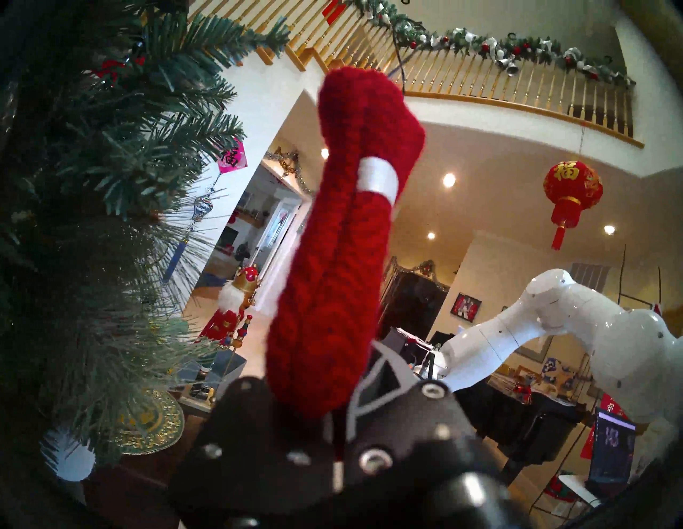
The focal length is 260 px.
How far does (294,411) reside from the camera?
0.071 metres

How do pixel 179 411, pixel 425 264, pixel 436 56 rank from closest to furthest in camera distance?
1. pixel 179 411
2. pixel 436 56
3. pixel 425 264

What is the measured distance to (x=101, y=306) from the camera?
0.439ft

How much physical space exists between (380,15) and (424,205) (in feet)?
8.049

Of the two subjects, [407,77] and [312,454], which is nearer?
[312,454]

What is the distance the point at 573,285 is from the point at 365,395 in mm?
575

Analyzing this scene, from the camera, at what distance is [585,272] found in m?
2.788

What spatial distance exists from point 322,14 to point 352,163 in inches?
106.89

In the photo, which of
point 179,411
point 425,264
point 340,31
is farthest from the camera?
point 425,264

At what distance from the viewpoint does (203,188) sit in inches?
65.87

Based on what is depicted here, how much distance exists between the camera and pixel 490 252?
3715mm

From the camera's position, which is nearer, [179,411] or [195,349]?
[195,349]

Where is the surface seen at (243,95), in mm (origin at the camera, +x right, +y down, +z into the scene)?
(-658, -1156, 1621)

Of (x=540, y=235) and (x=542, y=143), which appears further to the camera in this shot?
(x=540, y=235)

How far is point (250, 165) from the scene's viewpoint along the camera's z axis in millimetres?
1859

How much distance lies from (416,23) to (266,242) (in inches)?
146.57

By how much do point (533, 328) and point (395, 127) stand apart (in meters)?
0.587

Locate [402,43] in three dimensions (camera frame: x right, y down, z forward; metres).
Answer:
(0.658, -2.384, 2.428)

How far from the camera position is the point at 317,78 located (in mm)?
1979

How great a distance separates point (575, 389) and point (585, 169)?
2864 millimetres

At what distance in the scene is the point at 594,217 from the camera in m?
2.123

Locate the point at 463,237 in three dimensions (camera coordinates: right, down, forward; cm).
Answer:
(208.1, -47.6, 428.9)

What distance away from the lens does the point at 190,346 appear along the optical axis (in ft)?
0.583
